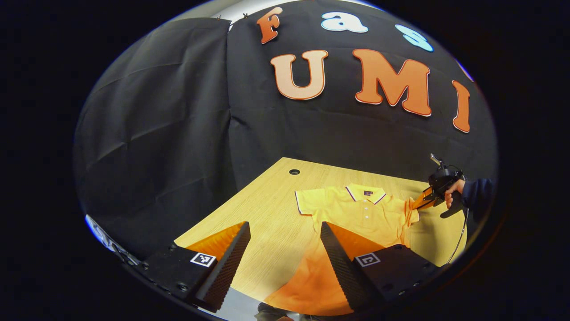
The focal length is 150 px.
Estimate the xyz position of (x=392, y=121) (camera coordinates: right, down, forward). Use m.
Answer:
(0.484, -0.221, 0.476)

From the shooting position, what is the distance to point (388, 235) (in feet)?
0.963

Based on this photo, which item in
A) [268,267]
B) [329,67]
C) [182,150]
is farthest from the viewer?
[182,150]

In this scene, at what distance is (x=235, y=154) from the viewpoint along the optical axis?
3.079 feet

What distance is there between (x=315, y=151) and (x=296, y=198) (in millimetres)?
351

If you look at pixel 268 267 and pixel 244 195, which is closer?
pixel 268 267

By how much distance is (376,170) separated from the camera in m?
0.619

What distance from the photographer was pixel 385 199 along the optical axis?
1.474 ft

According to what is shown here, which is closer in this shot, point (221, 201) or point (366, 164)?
point (366, 164)

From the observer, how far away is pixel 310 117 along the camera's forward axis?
0.673 m

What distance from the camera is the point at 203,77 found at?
0.574m

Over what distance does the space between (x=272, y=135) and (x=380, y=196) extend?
665 millimetres

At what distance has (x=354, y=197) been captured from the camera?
0.497 meters

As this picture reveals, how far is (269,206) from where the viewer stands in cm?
48.3

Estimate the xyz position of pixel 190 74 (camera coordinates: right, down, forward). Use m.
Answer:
(-0.519, -0.565, 0.499)

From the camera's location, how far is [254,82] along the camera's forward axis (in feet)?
2.197

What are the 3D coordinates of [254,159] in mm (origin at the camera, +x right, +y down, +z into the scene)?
(-201, -36, 937)

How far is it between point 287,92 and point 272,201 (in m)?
0.578

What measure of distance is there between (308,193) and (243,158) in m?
0.579

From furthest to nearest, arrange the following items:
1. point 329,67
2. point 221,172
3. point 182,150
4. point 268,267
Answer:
point 221,172, point 182,150, point 329,67, point 268,267

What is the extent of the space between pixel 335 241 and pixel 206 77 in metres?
0.957

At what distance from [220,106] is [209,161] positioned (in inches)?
15.51

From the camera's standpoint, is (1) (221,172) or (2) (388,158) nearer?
(2) (388,158)
